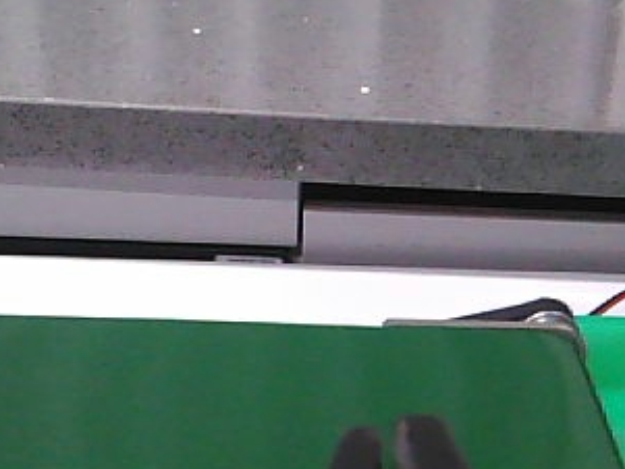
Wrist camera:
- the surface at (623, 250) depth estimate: 59.0 cm.
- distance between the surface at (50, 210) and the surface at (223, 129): 11.5 cm.
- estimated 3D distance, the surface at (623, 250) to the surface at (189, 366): 31.6 cm.
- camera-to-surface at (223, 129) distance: 54.9 cm.
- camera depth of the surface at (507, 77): 62.2 cm.
